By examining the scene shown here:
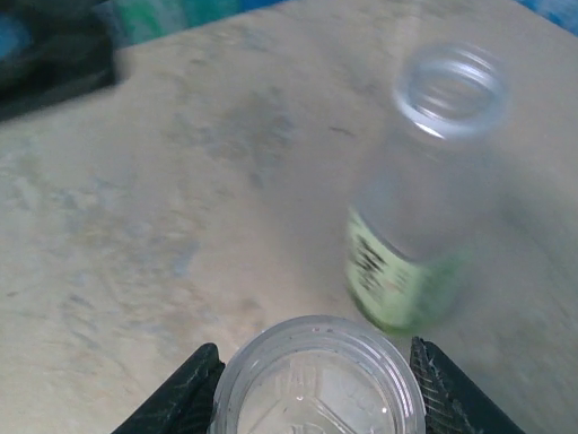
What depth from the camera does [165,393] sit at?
0.072 metres

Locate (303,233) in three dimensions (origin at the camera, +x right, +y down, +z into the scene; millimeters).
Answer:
(12, 13, 361)

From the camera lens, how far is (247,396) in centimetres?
8.8

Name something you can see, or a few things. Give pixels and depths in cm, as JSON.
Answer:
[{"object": "tiny bottle", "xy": [312, 399], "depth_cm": 8.7}, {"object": "slim bottle", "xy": [413, 241], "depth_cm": 19.8}]

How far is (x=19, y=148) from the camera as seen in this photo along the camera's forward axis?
442mm

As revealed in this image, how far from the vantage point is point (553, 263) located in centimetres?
32.9

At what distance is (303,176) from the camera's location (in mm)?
398

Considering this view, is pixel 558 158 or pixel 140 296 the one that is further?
pixel 558 158

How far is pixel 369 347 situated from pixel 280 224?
11.12 inches

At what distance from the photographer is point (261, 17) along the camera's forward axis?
0.570 meters

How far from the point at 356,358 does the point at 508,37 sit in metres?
0.555

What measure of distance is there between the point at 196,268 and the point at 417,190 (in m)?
0.214

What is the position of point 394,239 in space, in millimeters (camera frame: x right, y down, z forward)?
(49, 10, 203)

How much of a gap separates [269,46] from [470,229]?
0.403 meters

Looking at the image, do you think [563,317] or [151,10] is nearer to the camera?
[563,317]

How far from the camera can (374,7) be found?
57.4cm

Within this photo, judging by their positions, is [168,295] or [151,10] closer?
[168,295]

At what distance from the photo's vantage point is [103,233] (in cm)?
37.3
